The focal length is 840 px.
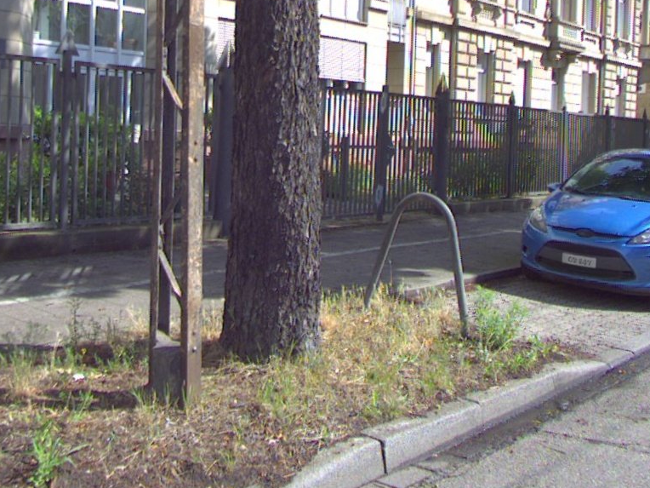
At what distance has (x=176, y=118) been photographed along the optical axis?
4230 millimetres

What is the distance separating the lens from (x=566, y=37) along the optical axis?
31875 millimetres

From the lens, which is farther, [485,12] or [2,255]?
[485,12]

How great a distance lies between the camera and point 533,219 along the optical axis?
9.38 metres

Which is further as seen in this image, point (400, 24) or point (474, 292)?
point (400, 24)

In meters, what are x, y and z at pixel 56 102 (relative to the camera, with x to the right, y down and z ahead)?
(-2.76, -1.39, 8.35)

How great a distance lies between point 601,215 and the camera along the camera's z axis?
8.94m

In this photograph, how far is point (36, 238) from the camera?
324 inches

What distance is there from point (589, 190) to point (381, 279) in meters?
2.78

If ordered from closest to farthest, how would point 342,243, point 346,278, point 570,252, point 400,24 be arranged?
point 346,278 → point 570,252 → point 342,243 → point 400,24

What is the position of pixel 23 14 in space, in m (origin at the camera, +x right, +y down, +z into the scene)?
(-5.42, -3.95, 14.33)

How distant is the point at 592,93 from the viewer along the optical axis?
121 ft

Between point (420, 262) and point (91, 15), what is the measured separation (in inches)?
389

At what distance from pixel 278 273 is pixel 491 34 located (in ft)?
71.3

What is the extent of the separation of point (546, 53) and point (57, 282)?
27902 mm

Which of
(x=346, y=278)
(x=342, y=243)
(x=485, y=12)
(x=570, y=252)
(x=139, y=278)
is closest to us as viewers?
(x=139, y=278)

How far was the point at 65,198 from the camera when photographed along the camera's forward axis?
860 cm

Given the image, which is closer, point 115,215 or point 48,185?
point 48,185

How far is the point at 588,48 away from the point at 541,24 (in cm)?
378

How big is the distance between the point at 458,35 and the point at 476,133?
1168 centimetres

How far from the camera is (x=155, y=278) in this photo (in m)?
7.52

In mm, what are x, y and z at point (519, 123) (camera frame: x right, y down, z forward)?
(3716, -2278, 17132)

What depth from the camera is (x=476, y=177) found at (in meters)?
16.1
